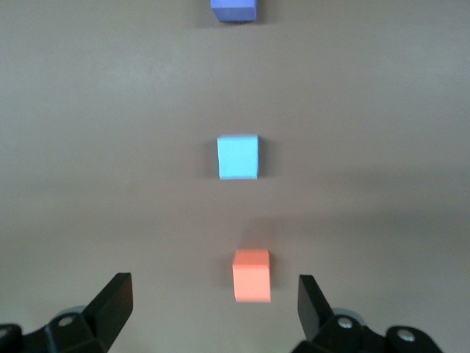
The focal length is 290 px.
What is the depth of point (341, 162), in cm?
47.6
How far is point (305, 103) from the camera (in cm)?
45.9
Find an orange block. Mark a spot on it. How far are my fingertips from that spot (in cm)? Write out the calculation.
Where the fingertips would meet: pixel (218, 281), depth ≈ 16.4 cm
Orange block: pixel (250, 266), depth ≈ 48.0 cm
Forward = object depth - fingertip depth = 48.0 - 16.4 = 31.6 cm
Right of the fingertips ≈ 3.4 cm
Down from the fingertips ≈ 9.0 cm
Distance = sqrt(forward^2 + right^2 + down^2) = sqrt(31.6^2 + 3.4^2 + 9.0^2) = 33.0 cm
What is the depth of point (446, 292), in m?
0.513
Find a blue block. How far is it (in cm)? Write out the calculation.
Pixel: (237, 150)
Edge pixels: (237, 135), (237, 179)
Size in pixels = 179 - 135 = 44 px
Real size ≈ 6.7 cm
Distance = focal length * real size / size in pixels = 290 * 6.7 / 44 = 44.2 cm
